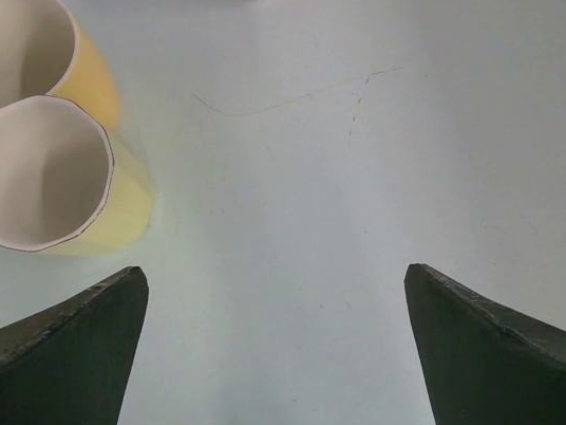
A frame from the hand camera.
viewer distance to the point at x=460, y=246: 34.1 centimetres
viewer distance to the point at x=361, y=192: 34.8 centimetres
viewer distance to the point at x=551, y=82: 36.3 centimetres
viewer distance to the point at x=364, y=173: 35.0 centimetres
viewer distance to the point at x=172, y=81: 36.4 centimetres
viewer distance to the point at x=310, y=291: 33.5 centimetres
